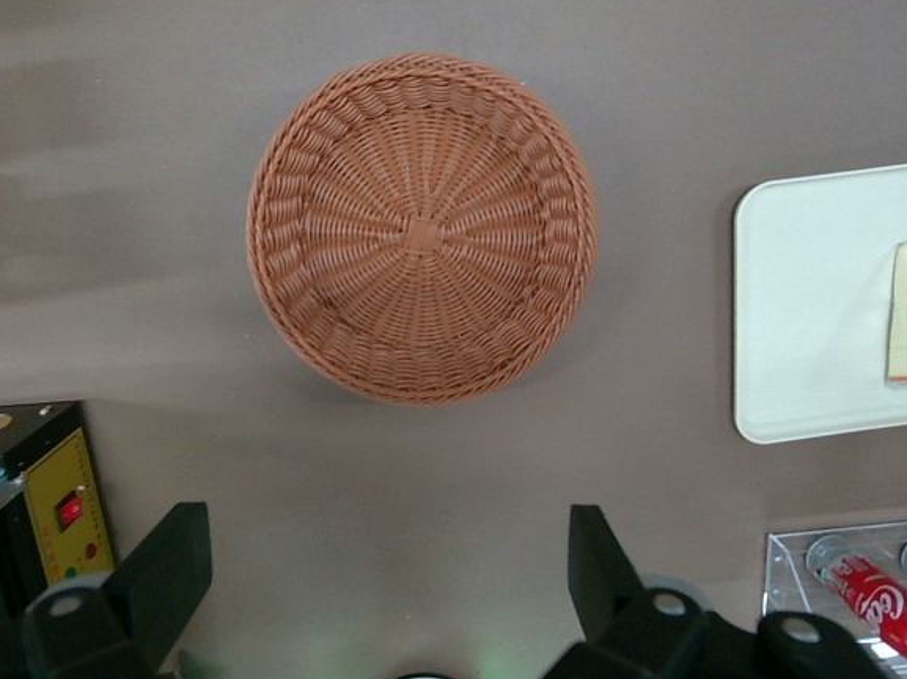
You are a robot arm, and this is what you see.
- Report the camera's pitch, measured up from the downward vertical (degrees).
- 17°
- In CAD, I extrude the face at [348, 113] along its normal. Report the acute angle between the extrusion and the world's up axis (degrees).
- 60°
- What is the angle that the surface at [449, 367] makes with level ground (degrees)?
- 52°
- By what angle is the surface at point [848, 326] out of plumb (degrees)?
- 90°
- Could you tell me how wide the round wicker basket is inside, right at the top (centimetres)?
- 27.4 cm
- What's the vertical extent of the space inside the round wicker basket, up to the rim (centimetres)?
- 4.7 cm
